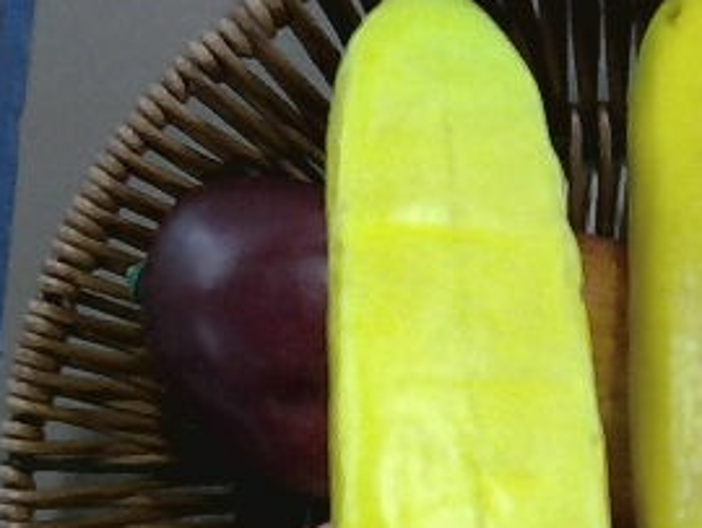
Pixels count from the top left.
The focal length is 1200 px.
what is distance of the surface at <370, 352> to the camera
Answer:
Approximately 133 millimetres.
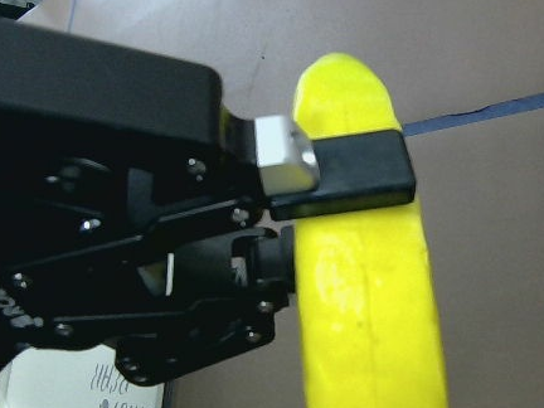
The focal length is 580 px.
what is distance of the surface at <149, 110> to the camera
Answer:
Approximately 137 millimetres.
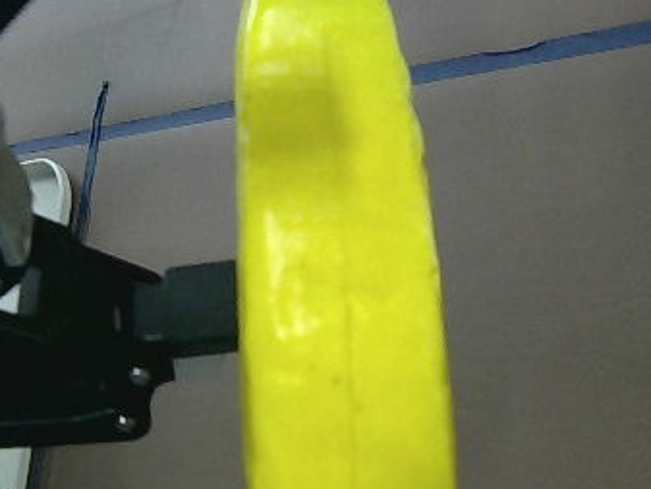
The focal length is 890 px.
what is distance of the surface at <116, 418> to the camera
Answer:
Approximately 204 millimetres.
